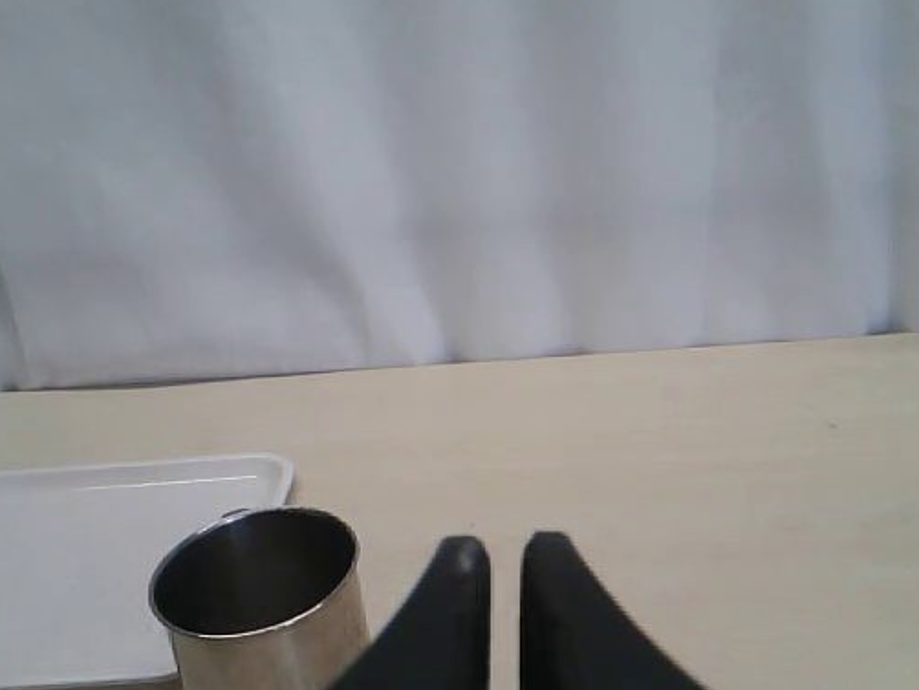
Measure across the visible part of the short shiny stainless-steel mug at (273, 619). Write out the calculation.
Real size ≈ 7.2 cm
Opposite edges: (176, 655), (358, 588)
Apparent size = √((358 − 176)² + (655 − 588)²) = 194 px
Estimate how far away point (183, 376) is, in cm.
74.1
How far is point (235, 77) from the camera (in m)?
0.630
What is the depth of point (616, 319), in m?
0.703
